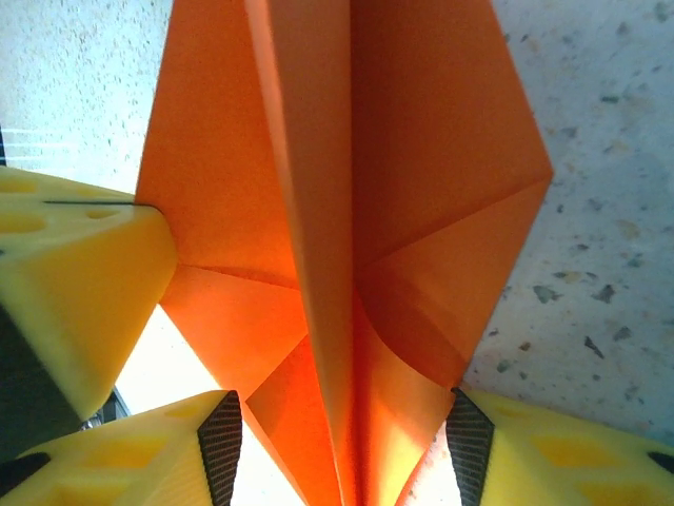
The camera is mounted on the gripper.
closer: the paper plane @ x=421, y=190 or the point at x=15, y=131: The paper plane @ x=421, y=190
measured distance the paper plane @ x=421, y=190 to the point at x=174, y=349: 17.8 cm
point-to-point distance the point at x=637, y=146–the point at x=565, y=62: 1.8 cm
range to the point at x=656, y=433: 6.8 cm
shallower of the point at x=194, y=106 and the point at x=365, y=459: The point at x=194, y=106
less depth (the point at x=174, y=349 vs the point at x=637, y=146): The point at x=637, y=146
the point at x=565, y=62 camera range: 6.8 cm
